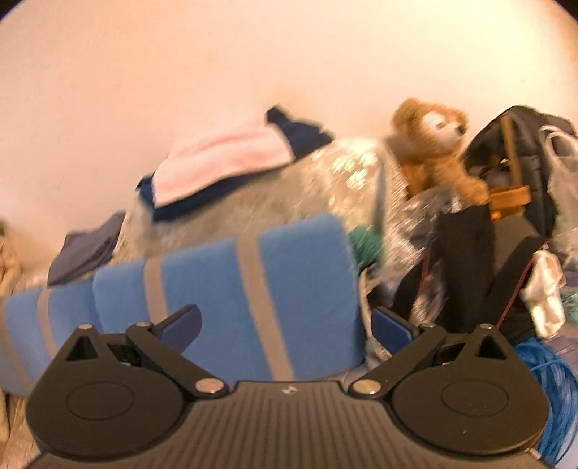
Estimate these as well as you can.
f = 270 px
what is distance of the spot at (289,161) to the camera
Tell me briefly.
Somewhere near 52.9 cm.
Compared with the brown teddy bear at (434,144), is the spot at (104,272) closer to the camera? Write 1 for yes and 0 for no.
1
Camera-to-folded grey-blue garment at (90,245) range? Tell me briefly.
Roughly 57.8 cm from the viewpoint.
